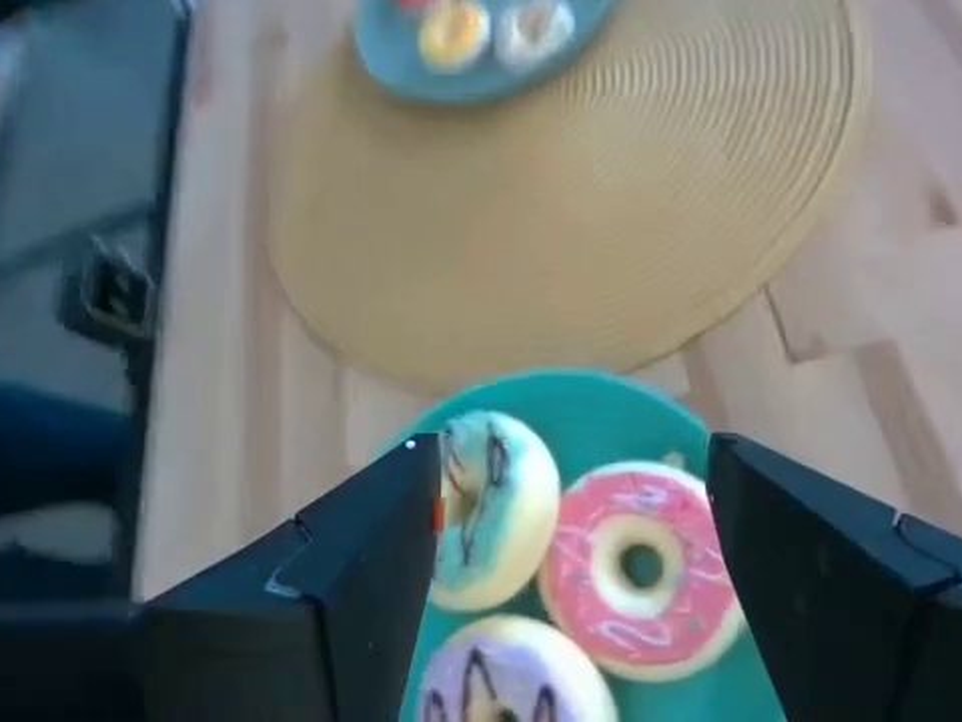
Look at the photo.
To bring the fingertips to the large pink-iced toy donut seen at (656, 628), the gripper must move 0.036 m right, 0.119 m down and 0.091 m forward.
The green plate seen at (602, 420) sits 0.186 m from the gripper's fingertips.
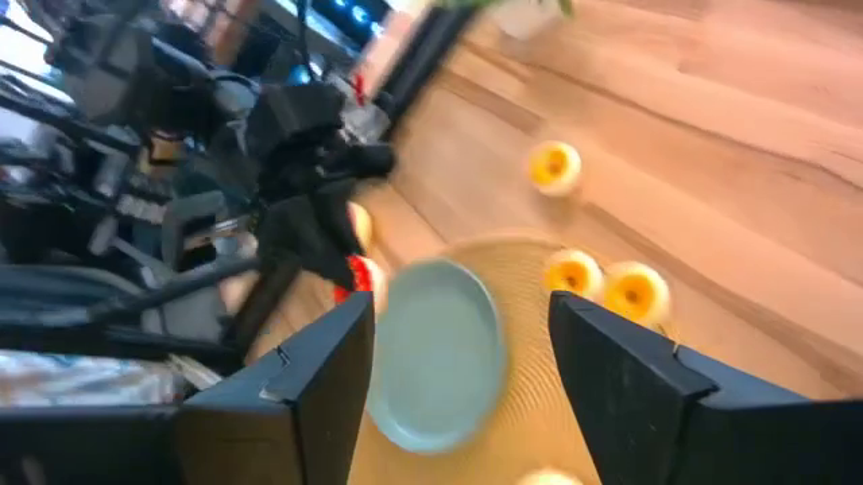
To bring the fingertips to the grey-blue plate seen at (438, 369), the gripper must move 0.002 m left, 0.218 m down and 0.268 m forward.
